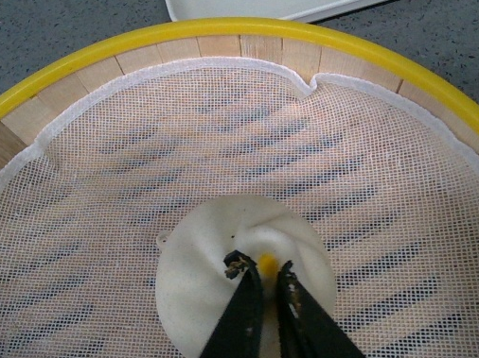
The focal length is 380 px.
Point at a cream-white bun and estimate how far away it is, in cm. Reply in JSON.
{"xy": [256, 226], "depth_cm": 10.2}
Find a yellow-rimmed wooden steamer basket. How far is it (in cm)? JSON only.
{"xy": [9, 123], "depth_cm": 14.7}
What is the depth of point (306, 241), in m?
0.11
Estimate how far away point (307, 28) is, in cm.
13.9
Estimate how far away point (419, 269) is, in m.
0.13
